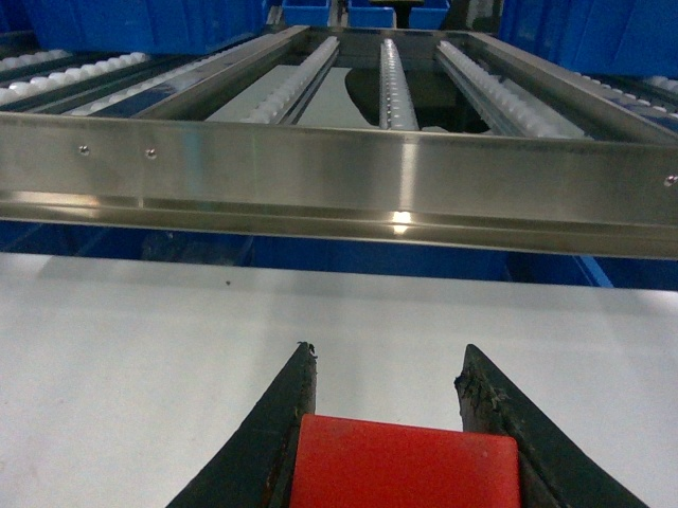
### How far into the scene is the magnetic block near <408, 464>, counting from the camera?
Around 6.5 centimeters.

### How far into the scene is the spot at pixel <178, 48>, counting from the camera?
Around 76.1 centimeters.

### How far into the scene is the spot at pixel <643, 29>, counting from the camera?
Around 68.3 centimeters.

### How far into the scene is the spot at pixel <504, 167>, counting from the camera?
Around 32.9 centimeters.

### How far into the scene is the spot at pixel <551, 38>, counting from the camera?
Around 73.9 centimeters.

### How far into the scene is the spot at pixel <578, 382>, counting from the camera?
Around 37.0 centimeters.

